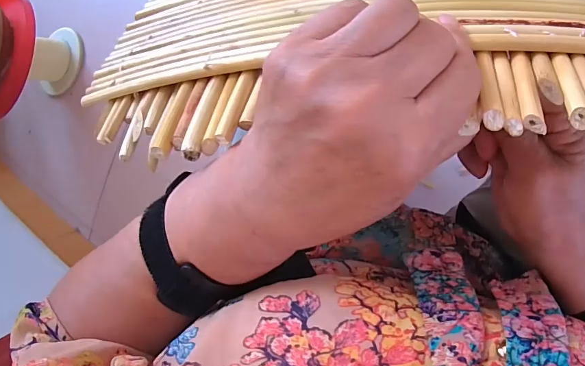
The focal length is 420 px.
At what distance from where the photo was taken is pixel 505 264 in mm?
302

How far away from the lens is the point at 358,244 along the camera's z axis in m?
0.305

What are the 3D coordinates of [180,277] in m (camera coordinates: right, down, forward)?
(-0.056, 0.045, 0.201)

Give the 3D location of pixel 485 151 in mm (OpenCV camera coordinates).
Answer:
(103, -19, 210)

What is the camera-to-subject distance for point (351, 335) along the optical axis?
0.170 meters

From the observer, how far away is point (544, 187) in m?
0.181

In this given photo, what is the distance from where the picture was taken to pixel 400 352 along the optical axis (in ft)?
0.538

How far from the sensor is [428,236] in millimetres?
299

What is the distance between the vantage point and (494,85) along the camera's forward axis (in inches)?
6.30

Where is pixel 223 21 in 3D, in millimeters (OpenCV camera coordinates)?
(-47, -103, 254)

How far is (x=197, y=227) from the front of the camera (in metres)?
0.191

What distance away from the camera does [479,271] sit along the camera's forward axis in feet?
0.945
